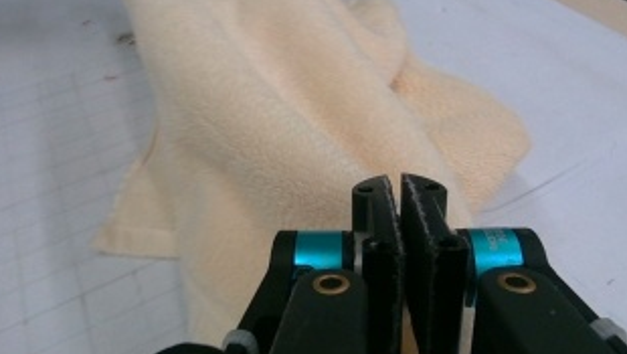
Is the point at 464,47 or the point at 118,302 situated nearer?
the point at 118,302

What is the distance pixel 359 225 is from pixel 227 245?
0.089m

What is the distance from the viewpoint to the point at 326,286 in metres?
0.072

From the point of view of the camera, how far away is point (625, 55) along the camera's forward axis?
1.011ft

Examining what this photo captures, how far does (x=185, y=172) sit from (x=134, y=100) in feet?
0.495

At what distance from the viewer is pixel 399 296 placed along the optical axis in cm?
8.0

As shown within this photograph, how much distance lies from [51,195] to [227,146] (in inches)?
5.57

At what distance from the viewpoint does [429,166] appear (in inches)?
6.76

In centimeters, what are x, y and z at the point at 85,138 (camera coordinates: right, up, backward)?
(-14.3, 2.4, -29.1)

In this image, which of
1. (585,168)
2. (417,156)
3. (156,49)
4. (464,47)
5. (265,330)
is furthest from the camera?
(464,47)

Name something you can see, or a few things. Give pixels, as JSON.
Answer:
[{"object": "towel", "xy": [265, 98]}]

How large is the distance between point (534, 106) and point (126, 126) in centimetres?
26.5

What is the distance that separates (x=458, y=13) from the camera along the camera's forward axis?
36.8 cm

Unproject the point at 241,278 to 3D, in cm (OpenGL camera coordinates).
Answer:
(-2.8, -4.0, -17.5)

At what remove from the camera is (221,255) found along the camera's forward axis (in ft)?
0.590

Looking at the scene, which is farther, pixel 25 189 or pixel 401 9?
pixel 401 9

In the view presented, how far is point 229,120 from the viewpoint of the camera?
0.580 feet

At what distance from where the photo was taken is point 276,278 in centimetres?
8.1
